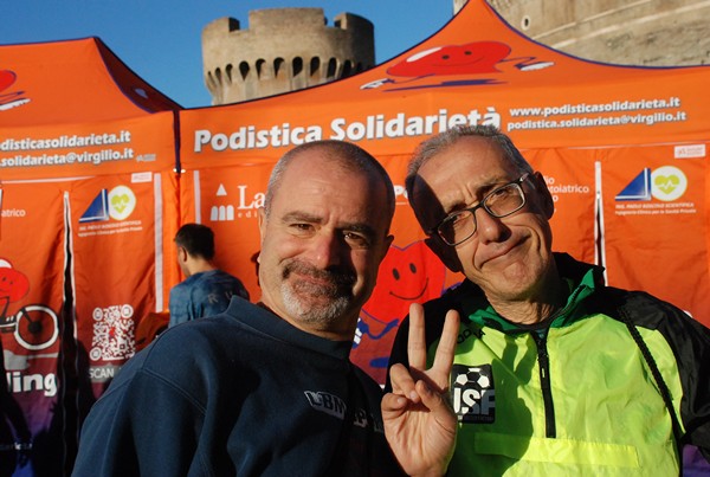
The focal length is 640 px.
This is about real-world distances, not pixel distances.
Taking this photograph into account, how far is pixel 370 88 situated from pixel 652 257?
1.93 metres

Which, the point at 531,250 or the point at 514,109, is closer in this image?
the point at 531,250

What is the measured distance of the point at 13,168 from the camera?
406 cm

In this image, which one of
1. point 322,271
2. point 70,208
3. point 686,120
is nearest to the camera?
point 322,271

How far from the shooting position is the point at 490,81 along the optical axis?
381 cm

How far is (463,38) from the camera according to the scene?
14.8ft

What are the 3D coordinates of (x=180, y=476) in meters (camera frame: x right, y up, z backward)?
(-0.28, -0.39, -1.04)

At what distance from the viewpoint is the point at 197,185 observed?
13.1ft

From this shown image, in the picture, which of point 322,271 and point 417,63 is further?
point 417,63

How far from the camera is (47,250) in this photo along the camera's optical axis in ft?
13.4

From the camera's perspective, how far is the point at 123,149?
3998mm

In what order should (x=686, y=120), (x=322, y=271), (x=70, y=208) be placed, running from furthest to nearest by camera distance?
(x=70, y=208)
(x=686, y=120)
(x=322, y=271)

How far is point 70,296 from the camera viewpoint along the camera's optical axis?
4164 mm

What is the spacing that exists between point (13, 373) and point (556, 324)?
363 centimetres

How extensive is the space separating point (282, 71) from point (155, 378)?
79.4ft

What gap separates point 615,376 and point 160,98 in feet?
15.1

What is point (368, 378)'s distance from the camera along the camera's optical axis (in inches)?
62.5

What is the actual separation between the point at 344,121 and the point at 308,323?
101 inches

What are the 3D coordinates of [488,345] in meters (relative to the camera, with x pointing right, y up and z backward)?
(0.33, -0.26, -1.59)

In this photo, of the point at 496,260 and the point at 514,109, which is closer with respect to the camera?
the point at 496,260

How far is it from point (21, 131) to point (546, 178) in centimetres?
320

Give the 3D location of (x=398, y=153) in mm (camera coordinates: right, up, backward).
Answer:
(252, 497, -3752)

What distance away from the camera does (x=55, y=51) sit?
4824 mm
